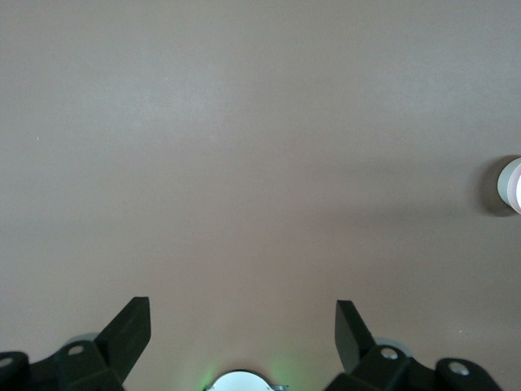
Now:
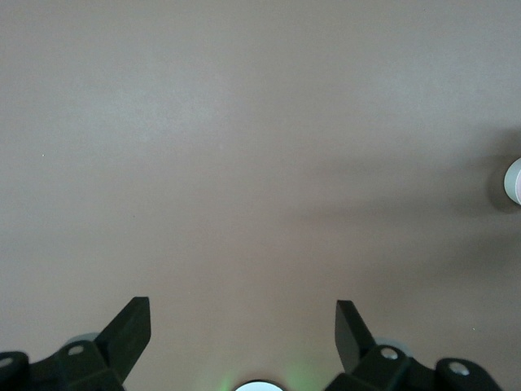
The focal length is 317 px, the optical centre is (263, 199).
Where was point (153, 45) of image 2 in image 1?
[148, 32]
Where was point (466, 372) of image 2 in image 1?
on the gripper
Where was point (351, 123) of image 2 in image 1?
[343, 117]
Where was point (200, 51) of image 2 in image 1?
[194, 40]
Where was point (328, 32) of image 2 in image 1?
[323, 24]
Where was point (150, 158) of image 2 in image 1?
[141, 145]
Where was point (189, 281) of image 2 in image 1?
[176, 269]
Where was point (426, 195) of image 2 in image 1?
[418, 193]
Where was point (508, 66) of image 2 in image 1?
[507, 64]
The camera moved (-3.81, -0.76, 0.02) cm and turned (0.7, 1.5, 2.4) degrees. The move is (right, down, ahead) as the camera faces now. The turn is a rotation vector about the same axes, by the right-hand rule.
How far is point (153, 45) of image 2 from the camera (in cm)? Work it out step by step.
Match in image 1: (148, 32)
Lens distortion: small
Without the rotation = (148, 32) rotated by (-0.7, -1.5, -2.4) degrees = (132, 40)
Shift in x = 132 - 153 = -21 px
Pixels from centre = 132 - 263 = -131 px
Depth = (focal length * move right - pixels from centre * move ahead) / shift = (317 * (-3.81) - (-131) * 0.02) / (-21) = (-1207.77 - (-2.62)) / (-21) = -1205.15 / (-21) = 57.4 cm
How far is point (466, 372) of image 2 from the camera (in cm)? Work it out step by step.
Match in image 1: it moves with the camera, so can't triangulate
Depth: about 9.4 cm
